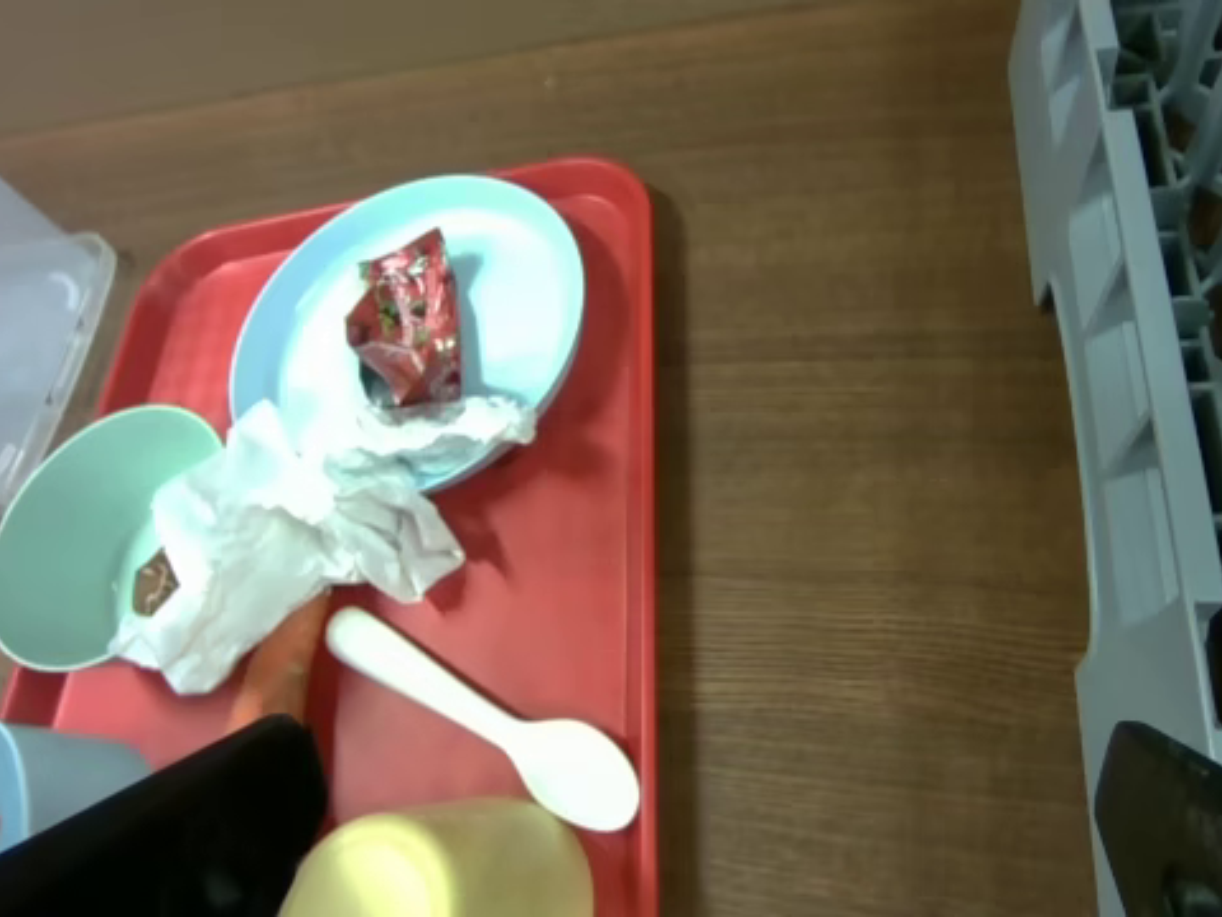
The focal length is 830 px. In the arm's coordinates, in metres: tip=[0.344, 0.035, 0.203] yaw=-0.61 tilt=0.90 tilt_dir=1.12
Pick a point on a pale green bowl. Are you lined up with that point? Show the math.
Pale green bowl: pixel (75, 543)
Going straight down, the gripper lands at: (823, 829)
Gap right in the picture ≈ -0.335 m
Gap up in the picture ≈ 0.116 m
Picture right, in the arm's axes = (cos(yaw), sin(yaw)) = (cos(-0.61), sin(-0.61)) = (0.820, -0.573)
Picture up, in the arm's axes = (-sin(yaw), cos(yaw)) = (0.573, 0.820)
Move = gap right × picture right + gap up × picture up = -0.335 × (0.820, -0.573) + 0.116 × (0.573, 0.820) = (-0.208, 0.287) m
Target = tip + move = (0.344, 0.035) + (-0.208, 0.287) = (0.136, 0.322) m
Length of the move = √((-0.208)² + 0.287²) = 0.354 m
Lined up (within 0.02 m)? 0.354 ≥ 0.02, so no
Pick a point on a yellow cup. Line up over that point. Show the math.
Yellow cup: pixel (474, 857)
Going straight down, the gripper lands at: (823, 829)
Gap right in the picture ≈ -0.095 m
Gap up in the picture ≈ -0.010 m
Picture right, in the arm's axes = (cos(yaw), sin(yaw)) = (cos(-0.61), sin(-0.61)) = (0.820, -0.573)
Picture up, in the arm's axes = (-sin(yaw), cos(yaw)) = (0.573, 0.820)
Move = gap right × picture right + gap up × picture up = -0.095 × (0.820, -0.573) + (-0.010) × (0.573, 0.820) = (-0.084, 0.046) m
Target = tip + move = (0.344, 0.035) + (-0.084, 0.046) = (0.260, 0.081) m
Length of the move = √((-0.084)² + 0.046²) = 0.096 m
Lined up before moving (within 0.02 m)? 0.096 ≥ 0.02, so no
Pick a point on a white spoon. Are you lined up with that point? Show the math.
White spoon: pixel (576, 773)
Going straight down, the gripper lands at: (823, 829)
Gap right in the picture ≈ -0.085 m
Gap up in the picture ≈ 0.017 m
Picture right, in the arm's axes = (cos(yaw), sin(yaw)) = (cos(-0.61), sin(-0.61)) = (0.820, -0.573)
Picture up, in the arm's axes = (-sin(yaw), cos(yaw)) = (0.573, 0.820)
Move = gap right × picture right + gap up × picture up = -0.085 × (0.820, -0.573) + 0.017 × (0.573, 0.820) = (-0.060, 0.063) m
Target = tip + move = (0.344, 0.035) + (-0.060, 0.063) = (0.284, 0.098) m
Length of the move = √((-0.060)² + 0.063²) = 0.087 m
Lined up (within 0.02 m)? 0.087 ≥ 0.02, so no
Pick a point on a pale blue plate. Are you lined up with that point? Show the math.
Pale blue plate: pixel (510, 240)
Going straight down, the gripper lands at: (823, 829)
Gap right in the picture ≈ -0.140 m
Gap up in the picture ≈ 0.269 m
Picture right, in the arm's axes = (cos(yaw), sin(yaw)) = (cos(-0.61), sin(-0.61)) = (0.820, -0.573)
Picture up, in the arm's axes = (-sin(yaw), cos(yaw)) = (0.573, 0.820)
Move = gap right × picture right + gap up × picture up = -0.140 × (0.820, -0.573) + 0.269 × (0.573, 0.820) = (0.039, 0.301) m
Target = tip + move = (0.344, 0.035) + (0.039, 0.301) = (0.383, 0.336) m
Length of the move = √(0.039² + 0.301²) = 0.304 m
Lined up (within 0.02 m)? 0.304 ≥ 0.02, so no
